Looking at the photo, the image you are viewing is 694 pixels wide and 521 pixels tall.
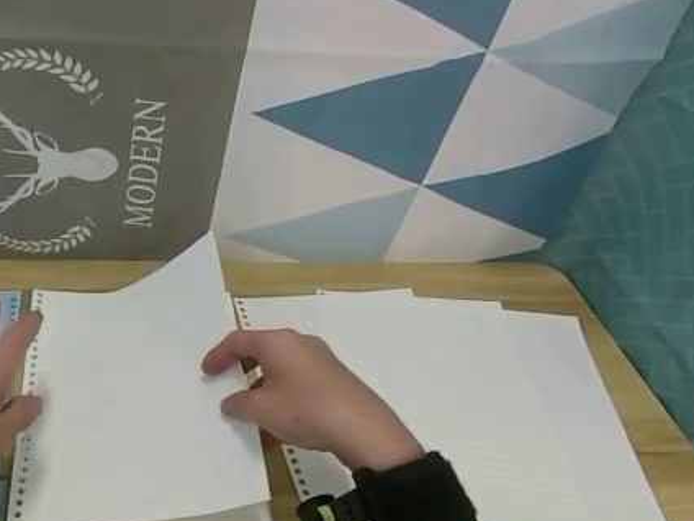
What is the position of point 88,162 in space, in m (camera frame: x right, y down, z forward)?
(-0.214, -0.091, 0.610)

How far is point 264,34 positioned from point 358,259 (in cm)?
29.4

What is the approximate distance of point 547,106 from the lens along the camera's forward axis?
2.255 ft

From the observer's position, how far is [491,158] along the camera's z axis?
0.72 meters

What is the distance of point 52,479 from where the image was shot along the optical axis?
490 millimetres

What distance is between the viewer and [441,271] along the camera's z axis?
800 millimetres

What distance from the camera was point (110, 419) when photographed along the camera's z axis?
52.6cm

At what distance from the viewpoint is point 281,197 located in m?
0.70

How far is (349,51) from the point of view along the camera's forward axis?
23.23 inches

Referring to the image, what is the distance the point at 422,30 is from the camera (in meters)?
0.59

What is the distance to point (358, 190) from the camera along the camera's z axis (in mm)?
708

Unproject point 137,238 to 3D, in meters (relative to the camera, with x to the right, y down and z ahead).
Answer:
(-0.194, -0.023, 0.693)

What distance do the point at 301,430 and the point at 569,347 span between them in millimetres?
382

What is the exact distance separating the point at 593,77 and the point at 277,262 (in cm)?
31.7

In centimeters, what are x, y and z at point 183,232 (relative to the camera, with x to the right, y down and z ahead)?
(-14.8, -2.8, 69.1)

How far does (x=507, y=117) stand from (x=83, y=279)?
0.40 metres
